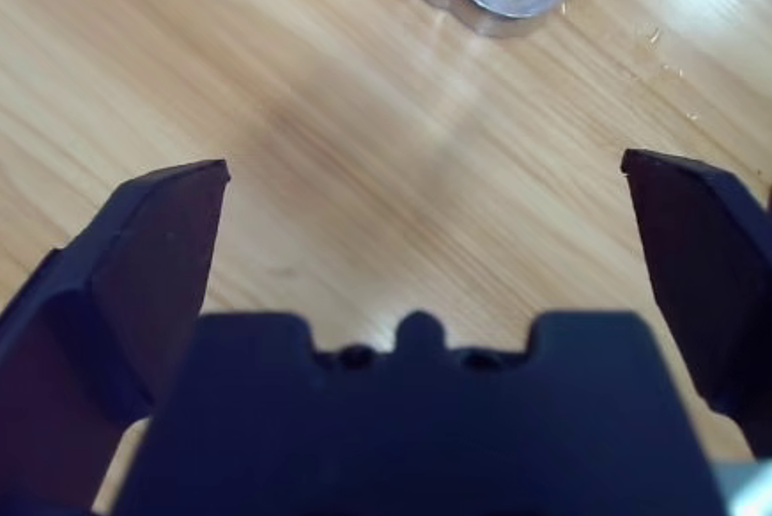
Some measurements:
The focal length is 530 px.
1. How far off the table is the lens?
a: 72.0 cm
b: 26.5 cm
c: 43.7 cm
b: 26.5 cm
